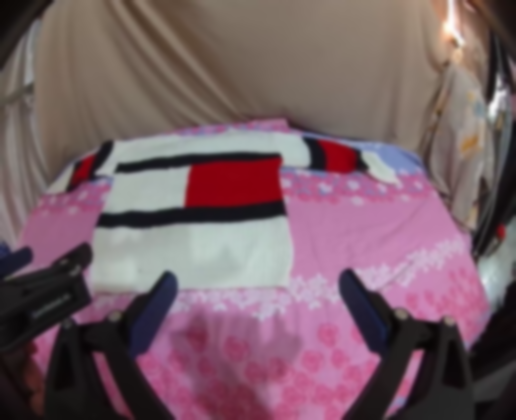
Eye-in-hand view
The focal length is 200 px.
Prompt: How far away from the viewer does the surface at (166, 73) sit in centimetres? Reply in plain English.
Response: The camera is separated from the surface at (166, 73) by 45.9 cm.

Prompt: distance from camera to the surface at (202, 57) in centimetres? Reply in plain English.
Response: Along the camera's viewing axis, the surface at (202, 57) is 43.7 cm out.

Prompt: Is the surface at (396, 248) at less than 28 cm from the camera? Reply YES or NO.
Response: NO

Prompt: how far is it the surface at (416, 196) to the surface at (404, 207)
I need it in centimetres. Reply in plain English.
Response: The real-world distance between the surface at (416, 196) and the surface at (404, 207) is approximately 11.4 cm.

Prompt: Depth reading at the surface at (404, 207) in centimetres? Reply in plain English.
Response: In camera coordinates, the surface at (404, 207) has a depth of 45.6 cm.

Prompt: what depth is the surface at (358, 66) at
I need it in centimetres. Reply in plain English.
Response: In this image, the depth of the surface at (358, 66) is roughly 44.3 cm.

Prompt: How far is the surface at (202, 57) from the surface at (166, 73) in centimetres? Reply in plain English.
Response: The segment joining the surface at (202, 57) and the surface at (166, 73) has a length of 12.6 cm.

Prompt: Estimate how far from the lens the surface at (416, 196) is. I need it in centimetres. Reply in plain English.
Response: The z-distance from the camera to the surface at (416, 196) is 49.4 cm.

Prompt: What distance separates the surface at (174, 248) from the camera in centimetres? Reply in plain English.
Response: The picture puts the surface at (174, 248) at a depth of 33.3 cm.

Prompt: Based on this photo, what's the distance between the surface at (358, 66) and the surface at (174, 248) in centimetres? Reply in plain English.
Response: The straight-line distance between the surface at (358, 66) and the surface at (174, 248) is 71.5 cm.

